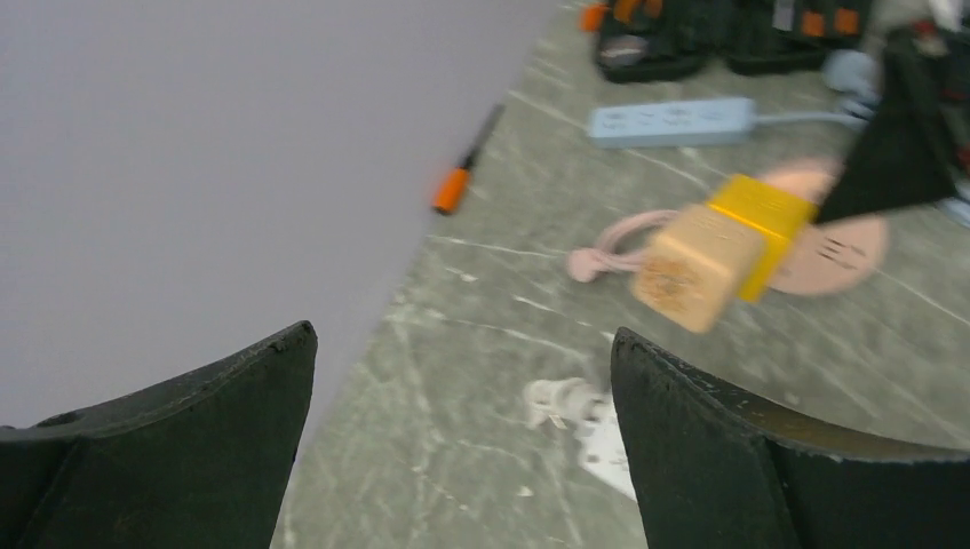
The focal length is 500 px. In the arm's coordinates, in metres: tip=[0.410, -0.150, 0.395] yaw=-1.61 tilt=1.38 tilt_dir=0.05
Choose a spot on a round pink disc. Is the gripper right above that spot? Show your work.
Round pink disc: at (836, 254)
Spot straight below the gripper: (649, 465)
Offset right in the picture ≈ 0.167 m
Offset up in the picture ≈ 0.127 m
Picture right, in the arm's axes = (cos(yaw), sin(yaw)) = (cos(-1.61), sin(-1.61)) = (-0.039, -0.999)
Picture up, in the arm's axes = (-sin(yaw), cos(yaw)) = (0.999, -0.039)
Move = offset right × picture right + offset up × picture up = 0.167 × (-0.039, -0.999) + 0.127 × (0.999, -0.039) = (0.120, -0.172) m
Target = tip + move = (0.410, -0.150) + (0.120, -0.172) = (0.530, -0.322) m
Length of the move = √(0.120² + (-0.172)²) = 0.210 m
Lined up (within 0.02 m)? 0.210 ≥ 0.02, so no
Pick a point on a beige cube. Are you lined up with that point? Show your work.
Beige cube: at (701, 256)
Spot straight below the gripper: (649, 465)
Offset right in the picture ≈ 0.074 m
Offset up in the picture ≈ 0.092 m
Picture right, in the arm's axes = (cos(yaw), sin(yaw)) = (cos(-1.61), sin(-1.61)) = (-0.039, -0.999)
Picture up, in the arm's axes = (-sin(yaw), cos(yaw)) = (0.999, -0.039)
Move = offset right × picture right + offset up × picture up = 0.074 × (-0.039, -0.999) + 0.092 × (0.999, -0.039) = (0.089, -0.078) m
Target = tip + move = (0.410, -0.150) + (0.089, -0.078) = (0.499, -0.228) m
Length of the move = √(0.089² + (-0.078)²) = 0.118 m
Lined up (within 0.02 m)? 0.118 ≥ 0.02, so no
